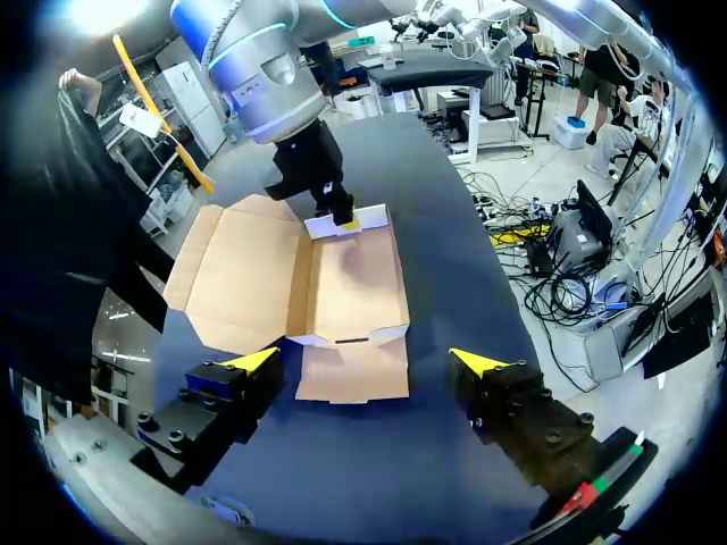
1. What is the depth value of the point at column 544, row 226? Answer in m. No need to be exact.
1.04 m
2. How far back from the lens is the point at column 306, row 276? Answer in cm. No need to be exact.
36 cm
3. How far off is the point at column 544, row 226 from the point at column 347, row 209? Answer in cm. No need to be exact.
124 cm
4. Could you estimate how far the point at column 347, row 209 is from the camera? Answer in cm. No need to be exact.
34 cm
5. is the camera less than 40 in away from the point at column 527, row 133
No
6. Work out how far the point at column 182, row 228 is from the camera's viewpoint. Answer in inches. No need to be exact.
83 in
